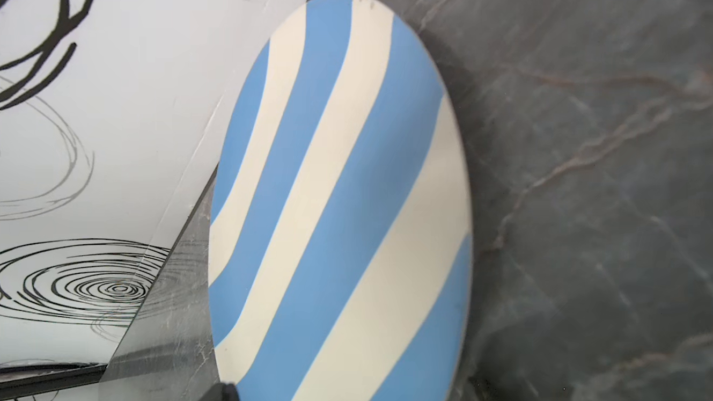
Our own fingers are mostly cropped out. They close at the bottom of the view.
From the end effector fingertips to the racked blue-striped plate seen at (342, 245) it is 6 centimetres.
